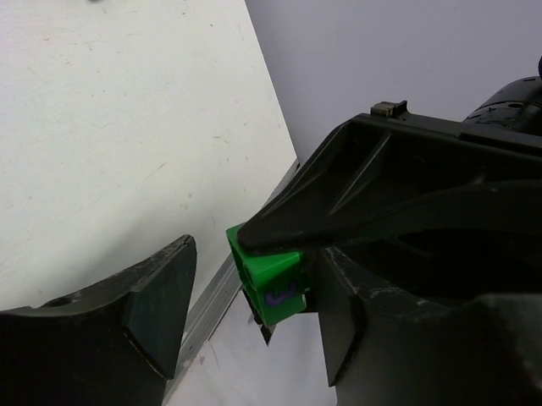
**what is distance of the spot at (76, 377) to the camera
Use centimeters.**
Approximately 6.1 cm

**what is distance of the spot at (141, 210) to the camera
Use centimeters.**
Approximately 34.0 cm

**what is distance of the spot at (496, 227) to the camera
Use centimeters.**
Approximately 11.4 cm

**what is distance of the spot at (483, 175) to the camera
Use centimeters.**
Approximately 11.9 cm

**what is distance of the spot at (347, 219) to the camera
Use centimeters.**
Approximately 12.4 cm

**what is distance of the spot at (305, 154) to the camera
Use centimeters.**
Approximately 74.8 cm

